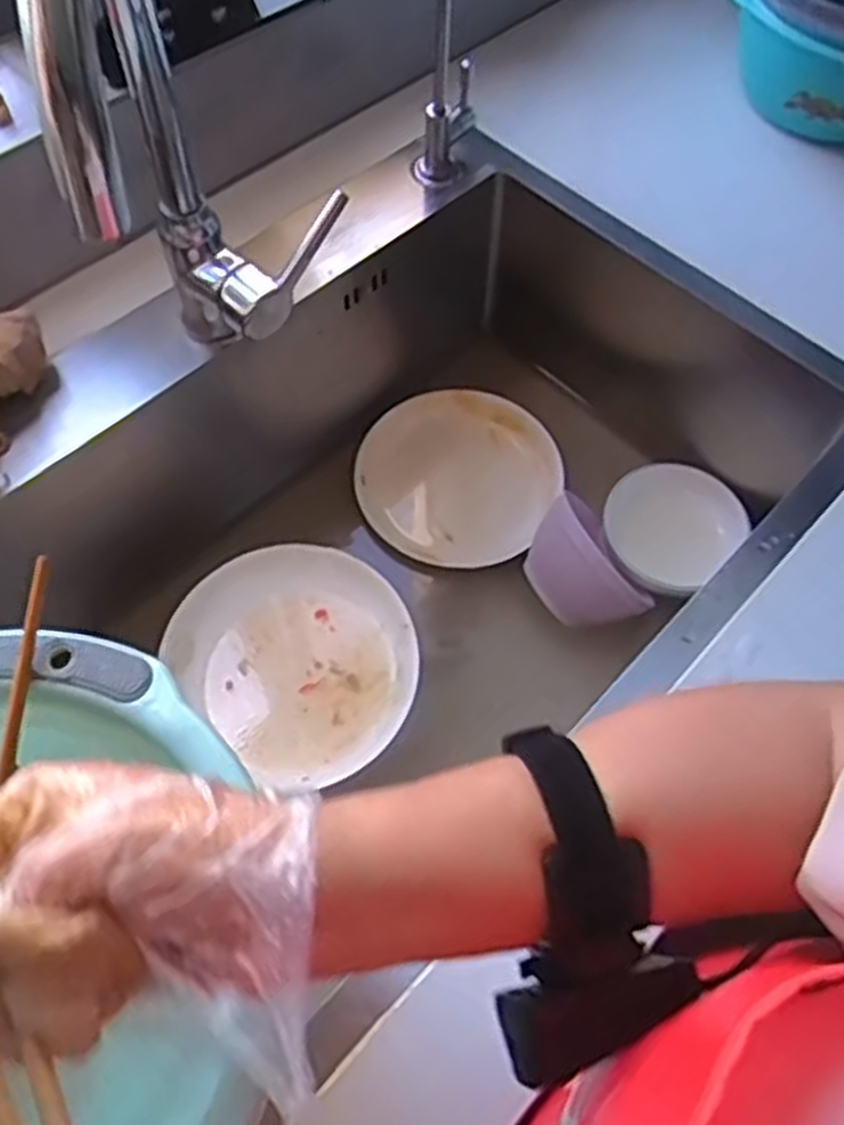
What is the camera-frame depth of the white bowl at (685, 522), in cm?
76.9
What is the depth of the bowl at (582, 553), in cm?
71.9
